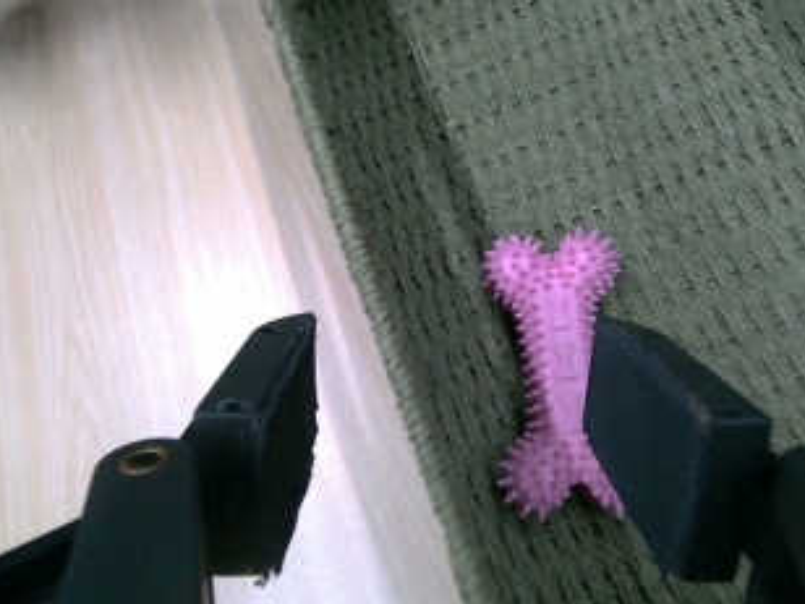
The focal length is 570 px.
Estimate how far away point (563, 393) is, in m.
0.222
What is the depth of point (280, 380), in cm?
8.0
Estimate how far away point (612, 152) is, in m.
0.281
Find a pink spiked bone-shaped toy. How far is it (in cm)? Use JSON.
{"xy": [552, 286], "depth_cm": 23.6}
